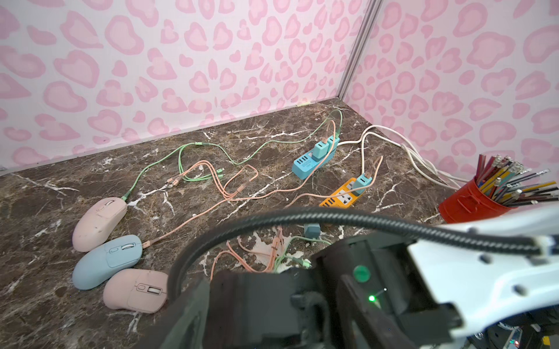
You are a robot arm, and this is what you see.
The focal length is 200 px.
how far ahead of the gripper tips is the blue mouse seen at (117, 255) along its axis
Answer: 192 millimetres
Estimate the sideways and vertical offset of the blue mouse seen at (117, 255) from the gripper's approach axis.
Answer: left: 284 millimetres and down: 197 millimetres
